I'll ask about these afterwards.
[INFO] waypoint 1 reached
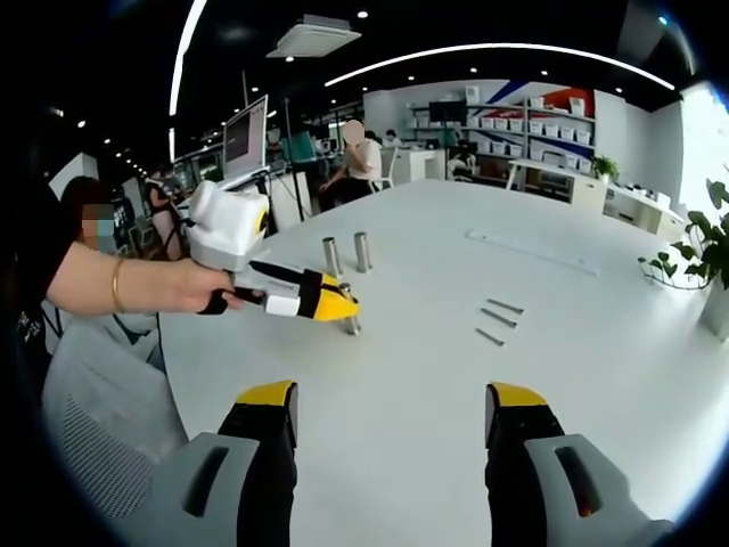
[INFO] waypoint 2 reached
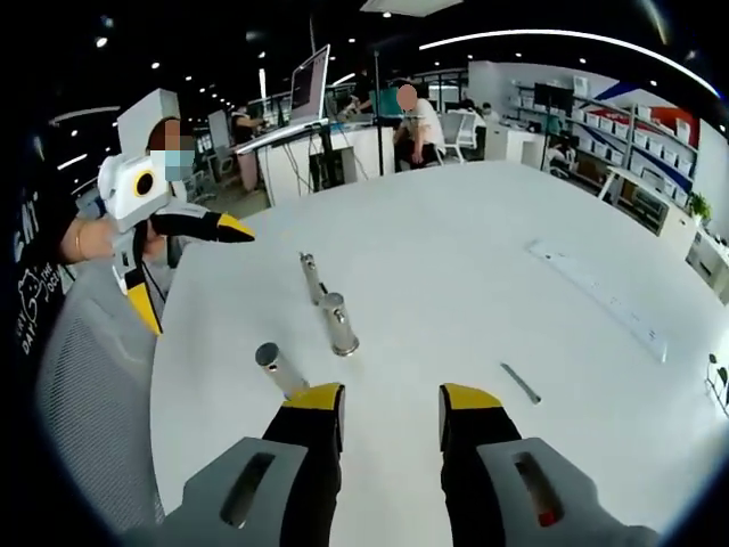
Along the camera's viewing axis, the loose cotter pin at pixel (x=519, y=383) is 17.5 centimetres out.
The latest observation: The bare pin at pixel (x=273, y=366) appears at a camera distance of 14.6 centimetres.
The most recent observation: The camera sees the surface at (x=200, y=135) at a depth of 314.5 centimetres.
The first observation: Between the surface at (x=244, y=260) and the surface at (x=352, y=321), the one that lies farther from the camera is the surface at (x=352, y=321).
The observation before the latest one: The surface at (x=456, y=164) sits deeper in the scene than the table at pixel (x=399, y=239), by 377.9 centimetres.
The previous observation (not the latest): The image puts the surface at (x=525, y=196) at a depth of 78.4 centimetres.
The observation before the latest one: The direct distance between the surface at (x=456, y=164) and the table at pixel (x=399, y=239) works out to 461.1 centimetres.
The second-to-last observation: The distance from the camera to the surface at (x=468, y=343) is 24.8 centimetres.
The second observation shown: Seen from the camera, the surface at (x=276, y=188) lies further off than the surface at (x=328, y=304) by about 156.8 centimetres.
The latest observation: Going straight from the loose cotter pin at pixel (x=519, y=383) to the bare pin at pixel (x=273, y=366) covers 20.3 centimetres.
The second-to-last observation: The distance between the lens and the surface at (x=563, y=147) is 321.3 centimetres.
